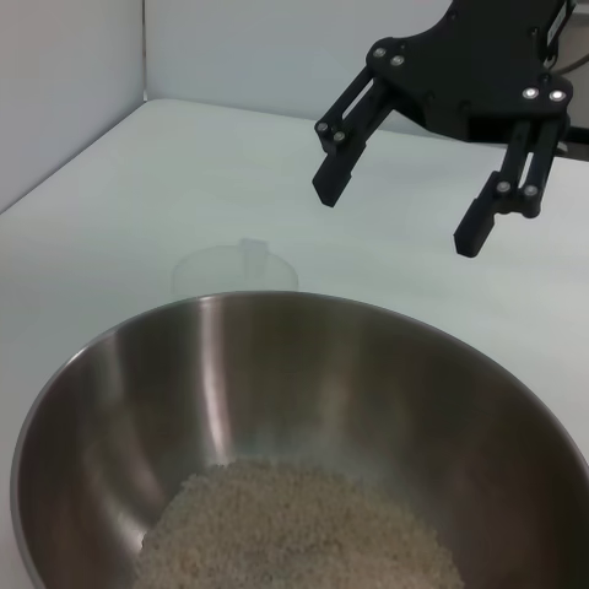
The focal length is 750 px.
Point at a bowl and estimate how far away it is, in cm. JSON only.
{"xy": [347, 387], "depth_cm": 38.2}
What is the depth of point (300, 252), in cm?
58.8
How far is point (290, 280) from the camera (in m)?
0.555
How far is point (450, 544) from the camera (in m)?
0.343
